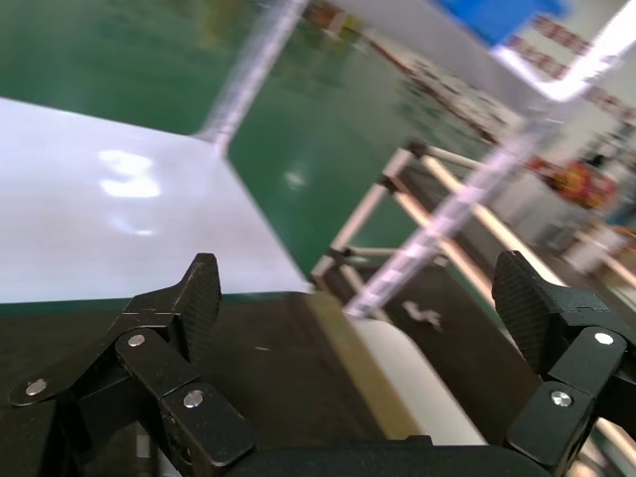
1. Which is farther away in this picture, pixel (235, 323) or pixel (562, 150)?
Pixel (562, 150)
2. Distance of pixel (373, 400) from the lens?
14.0 inches
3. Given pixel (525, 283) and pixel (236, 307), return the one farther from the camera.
Pixel (236, 307)
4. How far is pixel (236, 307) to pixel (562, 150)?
220.5 inches
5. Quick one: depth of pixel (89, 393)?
3.8 inches
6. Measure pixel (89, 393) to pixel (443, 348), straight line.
43.9 inches
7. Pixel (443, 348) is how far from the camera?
43.8 inches
